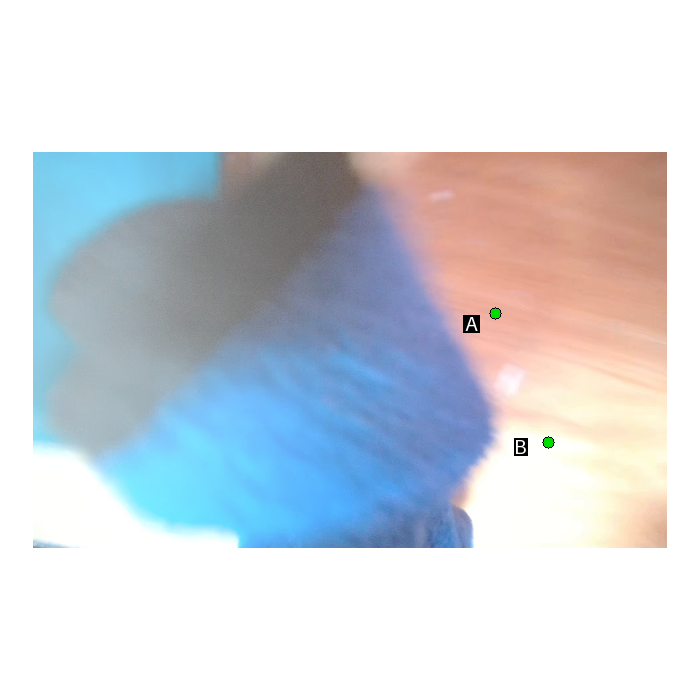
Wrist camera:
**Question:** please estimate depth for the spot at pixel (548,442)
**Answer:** 11.3 centimeters

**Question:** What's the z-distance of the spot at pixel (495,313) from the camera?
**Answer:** 9.2 centimeters

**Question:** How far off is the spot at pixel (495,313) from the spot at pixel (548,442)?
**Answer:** 7.4 centimeters

